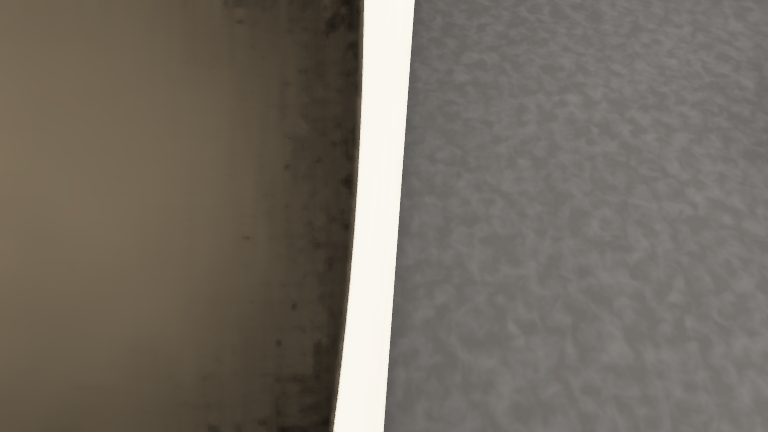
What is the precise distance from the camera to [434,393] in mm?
829

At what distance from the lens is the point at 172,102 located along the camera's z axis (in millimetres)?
85

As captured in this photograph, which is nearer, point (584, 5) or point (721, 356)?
point (721, 356)

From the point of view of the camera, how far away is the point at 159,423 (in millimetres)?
88

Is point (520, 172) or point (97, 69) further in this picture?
point (520, 172)

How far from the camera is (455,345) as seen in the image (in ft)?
2.859

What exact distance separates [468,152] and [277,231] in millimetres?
997

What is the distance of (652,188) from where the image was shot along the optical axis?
3.424 ft

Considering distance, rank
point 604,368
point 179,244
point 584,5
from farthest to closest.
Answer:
point 584,5 → point 604,368 → point 179,244

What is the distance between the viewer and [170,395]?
0.092m

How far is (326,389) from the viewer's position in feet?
1.070

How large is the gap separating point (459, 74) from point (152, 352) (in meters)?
1.280

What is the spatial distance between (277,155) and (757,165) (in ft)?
4.710

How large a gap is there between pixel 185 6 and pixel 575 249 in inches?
40.95

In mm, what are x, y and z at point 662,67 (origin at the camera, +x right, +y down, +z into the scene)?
(907, -483, 1236)

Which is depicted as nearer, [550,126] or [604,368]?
[604,368]

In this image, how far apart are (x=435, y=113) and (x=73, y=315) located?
1.166 m

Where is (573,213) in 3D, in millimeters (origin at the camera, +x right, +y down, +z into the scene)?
(506, -7, 1013)

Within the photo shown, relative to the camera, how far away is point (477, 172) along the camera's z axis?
1070 mm

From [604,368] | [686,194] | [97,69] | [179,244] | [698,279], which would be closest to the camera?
[97,69]

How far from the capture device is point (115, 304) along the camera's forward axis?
0.072m

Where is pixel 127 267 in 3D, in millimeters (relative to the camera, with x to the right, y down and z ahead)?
(-50, 10, 74)

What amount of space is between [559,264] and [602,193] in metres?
0.256
